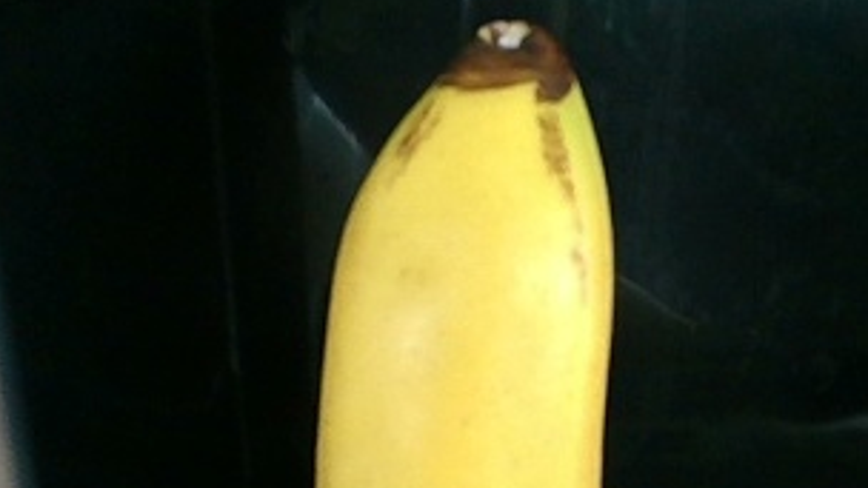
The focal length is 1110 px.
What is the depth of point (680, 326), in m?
0.283
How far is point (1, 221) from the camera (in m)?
0.174
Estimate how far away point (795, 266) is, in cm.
27.7
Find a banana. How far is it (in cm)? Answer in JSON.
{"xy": [472, 295], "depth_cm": 12.5}
